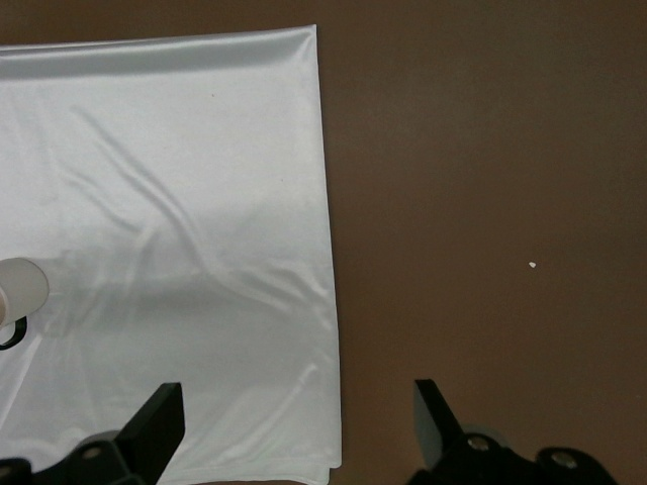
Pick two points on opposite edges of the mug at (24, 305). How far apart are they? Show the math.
Physical size ≈ 11.6 cm
Edge pixels: (24, 259), (24, 334)
Apparent size = 334 - 259 = 75 px
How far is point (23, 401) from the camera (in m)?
0.628
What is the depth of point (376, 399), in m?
0.632
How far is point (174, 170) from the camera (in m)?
0.559
